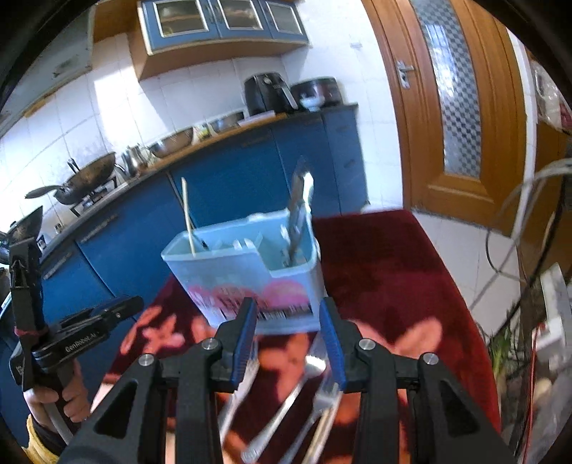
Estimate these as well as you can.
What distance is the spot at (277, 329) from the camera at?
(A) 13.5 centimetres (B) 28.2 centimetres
(B)
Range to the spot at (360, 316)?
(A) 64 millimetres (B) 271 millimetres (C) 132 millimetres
(B)
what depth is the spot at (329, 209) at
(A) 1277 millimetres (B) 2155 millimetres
(A)
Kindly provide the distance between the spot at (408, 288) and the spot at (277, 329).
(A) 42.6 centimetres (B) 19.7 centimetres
(B)
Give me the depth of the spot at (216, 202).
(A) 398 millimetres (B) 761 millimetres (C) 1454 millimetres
(B)
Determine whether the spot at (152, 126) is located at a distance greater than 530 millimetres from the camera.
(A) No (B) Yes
(B)
